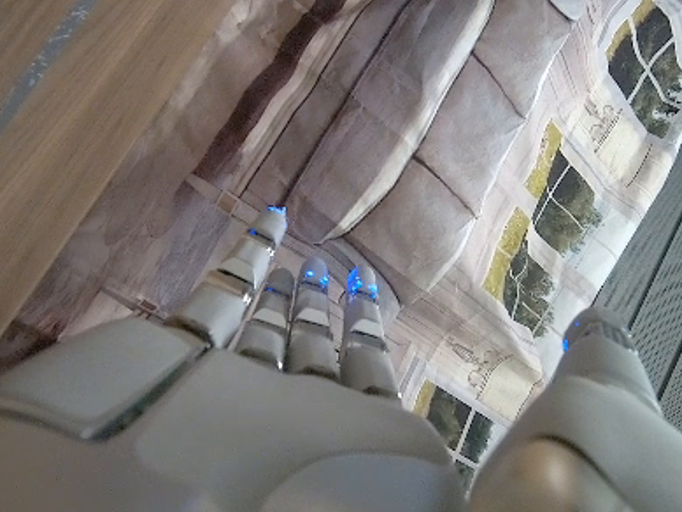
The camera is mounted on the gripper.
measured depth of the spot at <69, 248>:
52.8 centimeters.
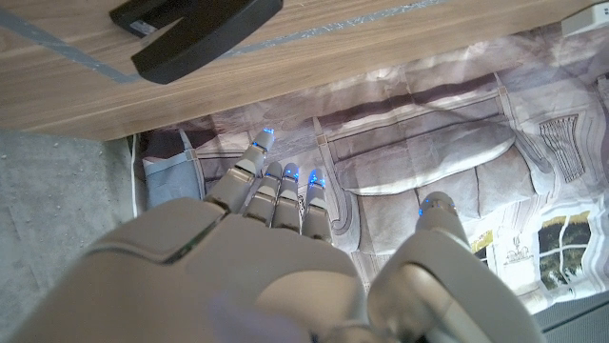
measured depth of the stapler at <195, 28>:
17.7 centimeters.
